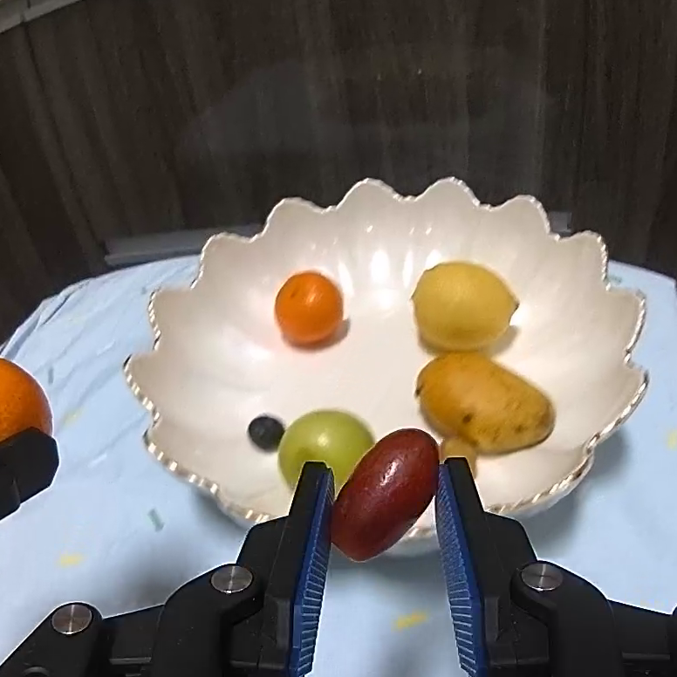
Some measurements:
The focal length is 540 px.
Does a rightward nudge carry the lemon toward the centre or away from the centre of the image? Away from the centre
If they were matching objects, which would take up more pixels in this wrist-camera shot, the dark red oval fruit located at (386, 494) or the lemon? The dark red oval fruit
Cropping away the half of the image with the lemon, which half would be kept, left or right? Left
If the image is revealed gradually from the bottom up, which of the lemon or the dark red oval fruit located at (386, 494) appears first? The dark red oval fruit
